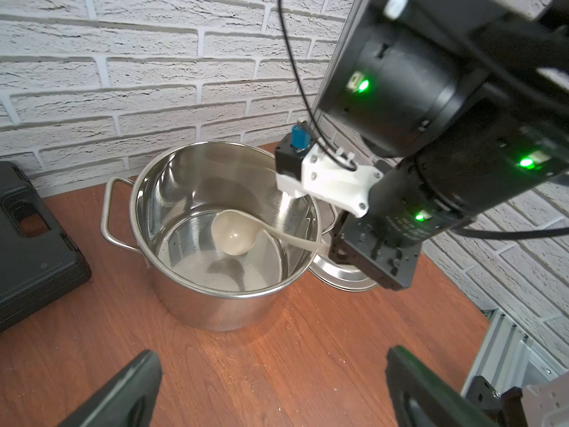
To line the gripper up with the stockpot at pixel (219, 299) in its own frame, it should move 2.5 inches left and 4.5 inches down.
